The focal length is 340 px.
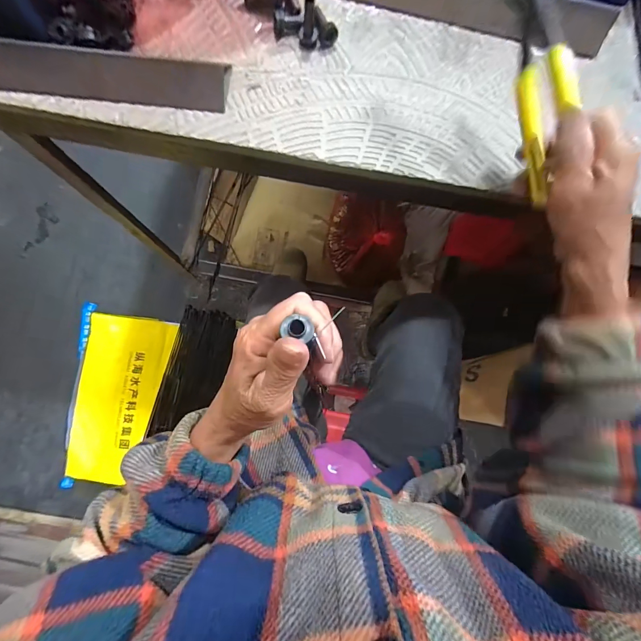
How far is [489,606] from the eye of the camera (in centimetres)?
20.4

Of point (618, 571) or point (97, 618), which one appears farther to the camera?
point (618, 571)

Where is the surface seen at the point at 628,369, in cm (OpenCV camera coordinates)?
(22.6, 3.7, 26.0)

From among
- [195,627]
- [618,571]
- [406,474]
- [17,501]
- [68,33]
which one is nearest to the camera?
[195,627]

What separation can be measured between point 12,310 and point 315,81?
129.9cm

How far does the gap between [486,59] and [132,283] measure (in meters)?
1.157

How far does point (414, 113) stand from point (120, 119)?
0.913 ft

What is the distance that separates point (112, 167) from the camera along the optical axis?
988 millimetres

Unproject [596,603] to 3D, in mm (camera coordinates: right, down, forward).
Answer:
(169, 174, 212)

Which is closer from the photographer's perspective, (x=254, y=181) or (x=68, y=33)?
(x=68, y=33)

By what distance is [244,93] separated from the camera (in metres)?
0.322

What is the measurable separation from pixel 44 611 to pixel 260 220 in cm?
93.5

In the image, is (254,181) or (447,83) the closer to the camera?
(447,83)

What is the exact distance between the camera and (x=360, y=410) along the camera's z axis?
1.702 ft

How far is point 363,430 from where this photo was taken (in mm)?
506

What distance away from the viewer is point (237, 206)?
1.061 metres

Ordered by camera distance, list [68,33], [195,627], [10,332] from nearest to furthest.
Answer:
[195,627] < [68,33] < [10,332]

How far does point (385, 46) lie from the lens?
0.343 meters

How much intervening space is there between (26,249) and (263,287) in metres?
1.062

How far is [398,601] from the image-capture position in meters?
0.190

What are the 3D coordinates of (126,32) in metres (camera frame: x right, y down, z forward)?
(-0.179, -0.264, 0.305)

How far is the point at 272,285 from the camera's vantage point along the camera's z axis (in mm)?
575

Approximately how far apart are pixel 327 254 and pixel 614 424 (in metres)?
0.833
